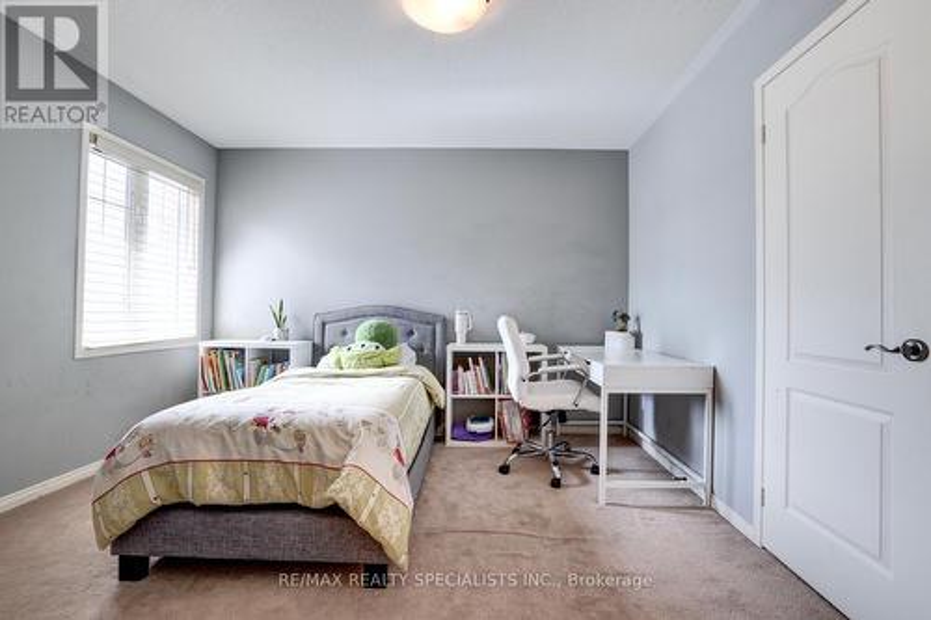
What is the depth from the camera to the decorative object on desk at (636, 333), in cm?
356.4
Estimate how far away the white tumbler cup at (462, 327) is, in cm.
357.8
